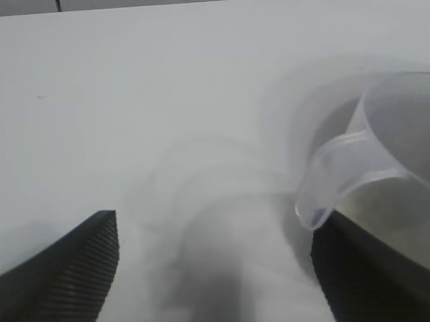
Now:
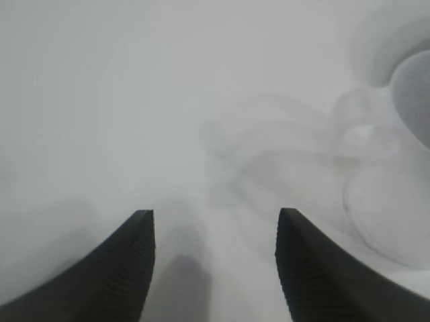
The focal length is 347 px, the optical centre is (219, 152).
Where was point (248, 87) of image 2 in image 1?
[138, 207]
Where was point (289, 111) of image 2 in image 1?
[202, 237]
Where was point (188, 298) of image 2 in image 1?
out of view
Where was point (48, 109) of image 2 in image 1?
out of view
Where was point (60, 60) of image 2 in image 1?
out of view
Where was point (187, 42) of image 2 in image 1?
[42, 146]
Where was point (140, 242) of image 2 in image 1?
on the gripper
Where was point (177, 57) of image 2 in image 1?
[27, 172]
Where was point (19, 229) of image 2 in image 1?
out of view
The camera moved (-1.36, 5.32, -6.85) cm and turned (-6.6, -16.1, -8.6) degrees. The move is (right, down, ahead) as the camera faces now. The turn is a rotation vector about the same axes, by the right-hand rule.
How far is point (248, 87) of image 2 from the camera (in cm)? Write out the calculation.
In image 1: (138, 207)
Lens distortion: small
With the camera's turn undone = (138, 207) rotated by (6.6, 16.1, 8.6) degrees = (233, 161)
Parallax in y = 161 − 87 = 74 px
Pixels from centre = 161 − 152 = 9 px
Depth = (focal length × move down − pixels from centre × move ahead) / parallax = (347 × 5.32 − 9 × (-6.85)) / 74 = (1846.04 − (-61.65)) / 74 = 1907.69 / 74 = 25.8 cm
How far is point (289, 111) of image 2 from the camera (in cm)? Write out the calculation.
In image 1: (202, 237)
Lens distortion: small
With the camera's turn undone = (202, 237) rotated by (6.6, 16.1, 8.6) degrees = (290, 201)
Parallax in y = 201 − 111 = 90 px
Pixels from centre = 201 − 152 = 49 px
Depth = (focal length × move down − pixels from centre × move ahead) / parallax = (347 × 5.32 − 49 × (-6.85)) / 90 = (1846.04 − (-335.65)) / 90 = 2181.69 / 90 = 24.2 cm
